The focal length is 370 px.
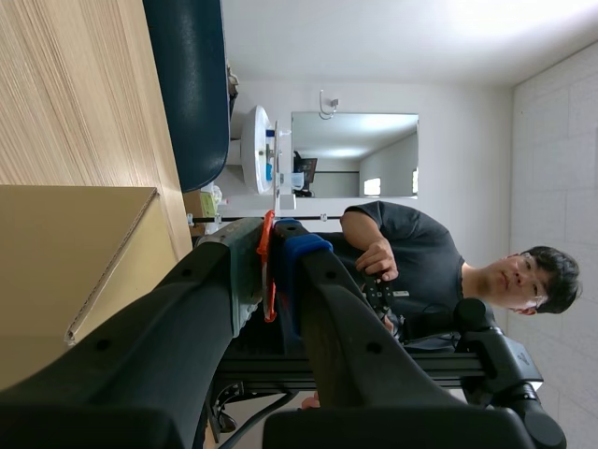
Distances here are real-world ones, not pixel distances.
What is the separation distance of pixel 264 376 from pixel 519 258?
76.5 centimetres

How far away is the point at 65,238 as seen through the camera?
6.23 inches

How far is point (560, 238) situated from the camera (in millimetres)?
2231

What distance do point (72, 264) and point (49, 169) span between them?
0.521ft

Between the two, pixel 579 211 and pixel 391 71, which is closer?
pixel 579 211

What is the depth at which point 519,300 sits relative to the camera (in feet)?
3.316

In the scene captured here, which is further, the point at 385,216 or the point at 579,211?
the point at 579,211

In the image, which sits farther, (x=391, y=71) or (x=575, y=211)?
(x=391, y=71)

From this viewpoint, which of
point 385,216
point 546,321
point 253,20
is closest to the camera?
point 385,216

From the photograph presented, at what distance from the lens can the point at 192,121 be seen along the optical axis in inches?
21.94

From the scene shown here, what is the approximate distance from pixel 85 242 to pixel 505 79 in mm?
3039

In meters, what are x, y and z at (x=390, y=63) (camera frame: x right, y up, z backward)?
(0.559, 1.043, -2.379)

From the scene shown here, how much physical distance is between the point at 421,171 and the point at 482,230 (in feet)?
2.117

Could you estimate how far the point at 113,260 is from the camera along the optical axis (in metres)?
0.155

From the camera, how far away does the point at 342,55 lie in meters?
2.303

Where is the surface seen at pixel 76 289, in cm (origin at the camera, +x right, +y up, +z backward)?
(-8.7, -2.5, -13.7)

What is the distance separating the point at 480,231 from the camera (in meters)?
2.764

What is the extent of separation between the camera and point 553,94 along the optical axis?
2295mm

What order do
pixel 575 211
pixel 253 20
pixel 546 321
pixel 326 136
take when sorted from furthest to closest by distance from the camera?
pixel 326 136 > pixel 546 321 > pixel 575 211 > pixel 253 20

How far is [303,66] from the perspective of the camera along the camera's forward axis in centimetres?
248.1

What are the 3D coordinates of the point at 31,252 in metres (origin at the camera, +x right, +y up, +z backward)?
(-0.113, -0.012, -0.149)

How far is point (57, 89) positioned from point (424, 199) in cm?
272.6

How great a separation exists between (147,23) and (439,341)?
3.171 feet
